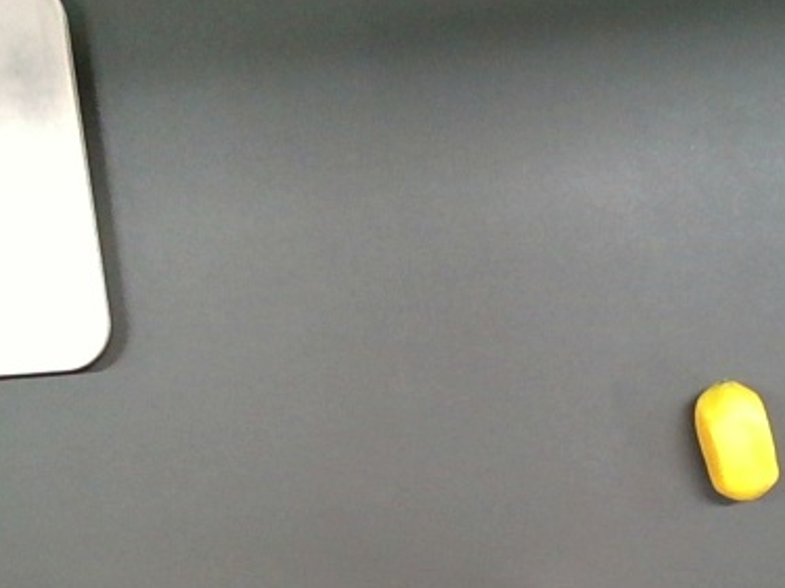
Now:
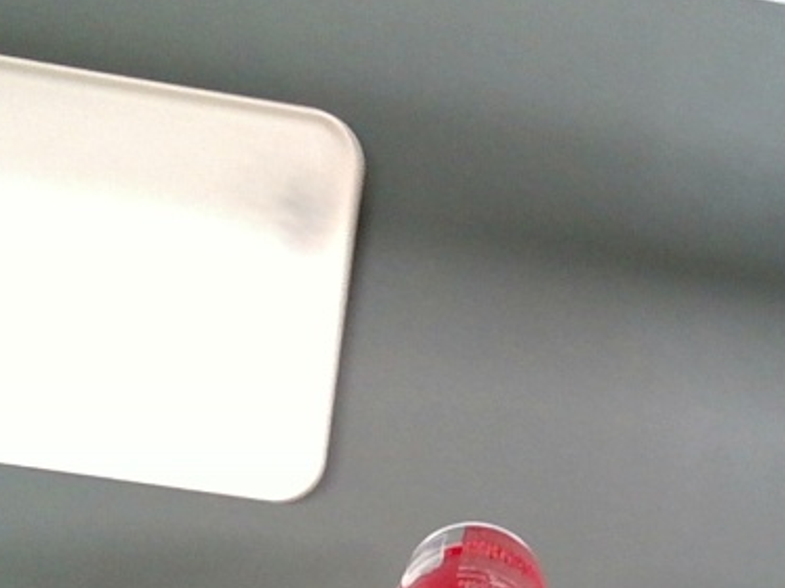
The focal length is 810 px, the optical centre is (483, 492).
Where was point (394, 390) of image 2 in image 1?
[163, 235]
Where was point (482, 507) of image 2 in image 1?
[287, 333]
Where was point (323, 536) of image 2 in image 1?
[134, 397]
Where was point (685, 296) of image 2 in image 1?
[429, 64]
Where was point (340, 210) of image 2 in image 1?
[64, 66]
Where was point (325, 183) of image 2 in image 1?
[42, 42]
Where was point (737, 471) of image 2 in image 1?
[532, 238]
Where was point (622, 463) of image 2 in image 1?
[408, 257]
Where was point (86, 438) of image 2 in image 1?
out of view
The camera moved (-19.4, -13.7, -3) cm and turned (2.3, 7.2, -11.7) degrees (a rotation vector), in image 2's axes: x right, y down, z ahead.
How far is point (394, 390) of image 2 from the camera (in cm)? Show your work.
Same point in image 1: (163, 235)
Lens distortion: small
Without the rotation = (163, 235) rotated by (-2.3, -7.2, 11.7) degrees = (104, 185)
Shift in x = 104 - 394 = -290 px
Pixels from centre = 104 - 483 = -379 px
Depth = (focal length * move right - pixels from centre * move ahead) / shift = (810 * (-19.4) - (-379) * (-3)) / (-290) = (-15714 - 1137) / (-290) = -16851 / (-290) = 58.1 cm
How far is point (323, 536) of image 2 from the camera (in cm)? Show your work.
Same point in image 1: (134, 397)
Lens distortion: small
Without the rotation = (134, 397) rotated by (-2.3, -7.2, 11.7) degrees = (34, 341)
Shift in x = 34 - 323 = -289 px
Pixels from centre = 34 - 483 = -449 px
Depth = (focal length * move right - pixels from centre * move ahead) / shift = (810 * (-19.4) - (-449) * (-3)) / (-289) = (-15714 - 1347) / (-289) = -17061 / (-289) = 59.0 cm
